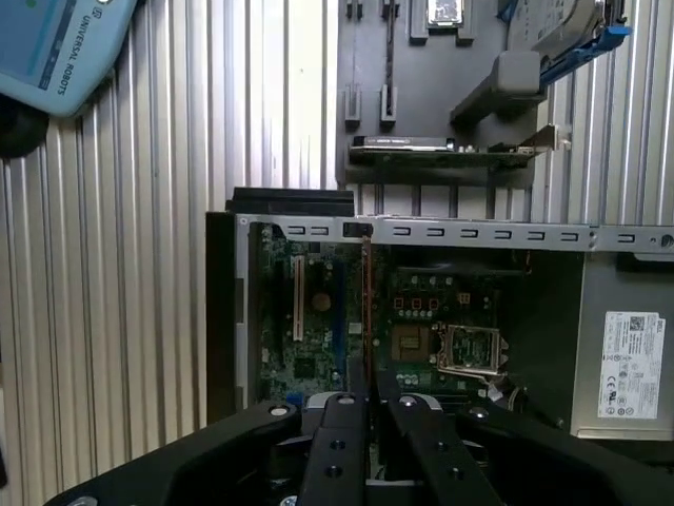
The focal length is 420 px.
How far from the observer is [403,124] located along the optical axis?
42.4 centimetres

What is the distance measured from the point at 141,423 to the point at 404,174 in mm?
402

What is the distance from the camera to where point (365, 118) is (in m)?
0.42

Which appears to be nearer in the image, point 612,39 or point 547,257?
point 612,39

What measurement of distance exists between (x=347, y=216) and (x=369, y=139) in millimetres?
116

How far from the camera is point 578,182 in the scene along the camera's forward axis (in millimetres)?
436

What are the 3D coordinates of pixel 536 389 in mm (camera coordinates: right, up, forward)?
(170, -112, 353)

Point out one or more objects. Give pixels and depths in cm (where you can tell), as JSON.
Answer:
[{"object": "ram", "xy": [365, 300]}, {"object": "CPU socket", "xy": [463, 349], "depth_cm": 43.9}, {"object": "pale blue pendant", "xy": [53, 43], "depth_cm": 40.0}]

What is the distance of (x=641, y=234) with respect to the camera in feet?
0.89

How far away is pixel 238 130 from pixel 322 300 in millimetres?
199

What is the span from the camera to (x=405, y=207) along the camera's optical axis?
44.1 cm

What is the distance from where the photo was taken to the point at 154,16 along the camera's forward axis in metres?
0.43

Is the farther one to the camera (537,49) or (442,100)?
(442,100)

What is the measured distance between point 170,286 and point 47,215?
15.4 cm

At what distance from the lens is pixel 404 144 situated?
35.8cm

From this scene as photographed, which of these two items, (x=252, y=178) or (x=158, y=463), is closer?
(x=158, y=463)

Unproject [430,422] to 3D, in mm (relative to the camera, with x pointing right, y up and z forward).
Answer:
(23, -40, 101)

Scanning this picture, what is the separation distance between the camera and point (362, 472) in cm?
7.9
